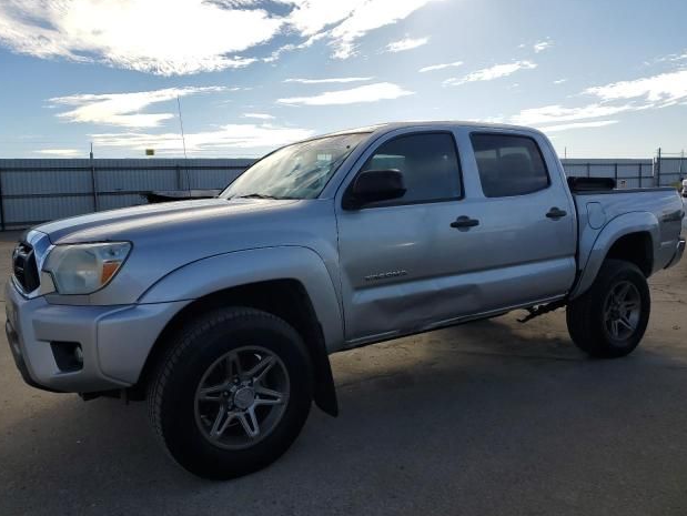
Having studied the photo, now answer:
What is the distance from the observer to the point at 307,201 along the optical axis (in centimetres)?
347

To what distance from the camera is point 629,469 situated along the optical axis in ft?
10.3

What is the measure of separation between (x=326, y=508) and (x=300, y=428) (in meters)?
0.58

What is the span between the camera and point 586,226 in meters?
4.74

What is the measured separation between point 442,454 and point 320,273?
4.00ft

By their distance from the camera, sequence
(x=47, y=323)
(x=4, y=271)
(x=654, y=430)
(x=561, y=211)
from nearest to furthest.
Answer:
(x=47, y=323) → (x=654, y=430) → (x=561, y=211) → (x=4, y=271)

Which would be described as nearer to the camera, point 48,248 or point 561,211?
point 48,248

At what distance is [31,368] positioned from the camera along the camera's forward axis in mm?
2941

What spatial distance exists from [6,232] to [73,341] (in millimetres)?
20296

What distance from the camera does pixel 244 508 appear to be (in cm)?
287

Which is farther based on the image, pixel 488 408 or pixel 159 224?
pixel 488 408

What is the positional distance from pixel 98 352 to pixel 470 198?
252cm

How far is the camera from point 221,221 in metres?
3.16

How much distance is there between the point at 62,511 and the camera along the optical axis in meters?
2.88

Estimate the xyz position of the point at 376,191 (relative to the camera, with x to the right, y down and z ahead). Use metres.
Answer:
(0.19, -0.38, 3.43)

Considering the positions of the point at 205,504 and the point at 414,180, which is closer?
the point at 205,504

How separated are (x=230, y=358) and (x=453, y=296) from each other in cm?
159

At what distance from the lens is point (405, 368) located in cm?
495

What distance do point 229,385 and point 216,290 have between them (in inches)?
20.4

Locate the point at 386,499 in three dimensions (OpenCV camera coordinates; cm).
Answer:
(21, 116, 290)

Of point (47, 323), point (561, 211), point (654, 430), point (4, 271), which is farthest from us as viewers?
point (4, 271)

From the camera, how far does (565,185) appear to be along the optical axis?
185 inches

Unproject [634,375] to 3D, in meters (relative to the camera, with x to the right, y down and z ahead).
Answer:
(2.23, 0.90, 4.64)
